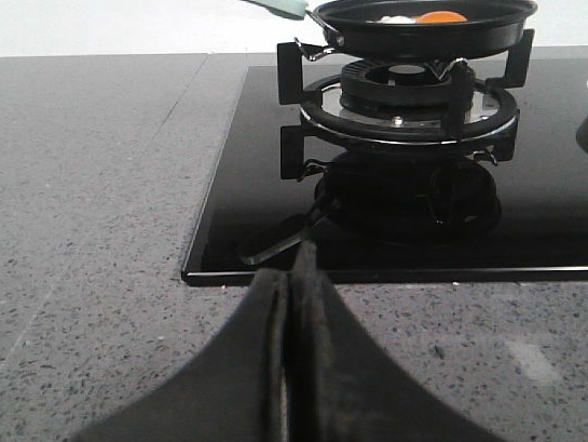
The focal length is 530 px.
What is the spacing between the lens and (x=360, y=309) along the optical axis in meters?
0.23

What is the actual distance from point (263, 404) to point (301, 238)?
0.21 m

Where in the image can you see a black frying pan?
(425, 22)

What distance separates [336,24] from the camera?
14.29 inches

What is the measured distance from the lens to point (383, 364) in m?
0.07

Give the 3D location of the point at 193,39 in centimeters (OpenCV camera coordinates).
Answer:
(-13.2, -23.9, 68.6)

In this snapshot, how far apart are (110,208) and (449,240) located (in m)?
0.20

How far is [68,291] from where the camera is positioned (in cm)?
24.7

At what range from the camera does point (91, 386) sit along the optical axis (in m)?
0.20

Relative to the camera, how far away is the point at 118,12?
26.20 inches

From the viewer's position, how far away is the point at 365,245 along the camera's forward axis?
10.51 inches

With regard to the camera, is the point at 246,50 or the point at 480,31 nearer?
the point at 480,31

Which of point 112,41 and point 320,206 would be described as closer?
point 320,206

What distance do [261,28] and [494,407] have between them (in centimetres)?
59.8

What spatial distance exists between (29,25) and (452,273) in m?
0.65

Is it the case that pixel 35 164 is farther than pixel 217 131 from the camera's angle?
No

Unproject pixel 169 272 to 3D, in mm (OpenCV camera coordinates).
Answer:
(-60, 25, 257)

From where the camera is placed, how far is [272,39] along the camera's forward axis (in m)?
0.69
